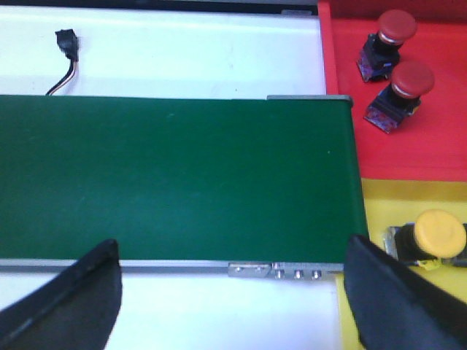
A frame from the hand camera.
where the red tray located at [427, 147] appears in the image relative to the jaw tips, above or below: above
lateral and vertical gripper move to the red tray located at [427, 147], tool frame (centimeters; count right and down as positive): [20.6, 4.7]
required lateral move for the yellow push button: right
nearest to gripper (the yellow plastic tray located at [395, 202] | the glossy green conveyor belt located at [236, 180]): glossy green conveyor belt
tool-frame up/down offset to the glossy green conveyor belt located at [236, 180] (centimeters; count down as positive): 4.5
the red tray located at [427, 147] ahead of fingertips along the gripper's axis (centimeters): 27.7
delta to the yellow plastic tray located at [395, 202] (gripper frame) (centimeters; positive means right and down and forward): [16.0, 9.0, 23.2]
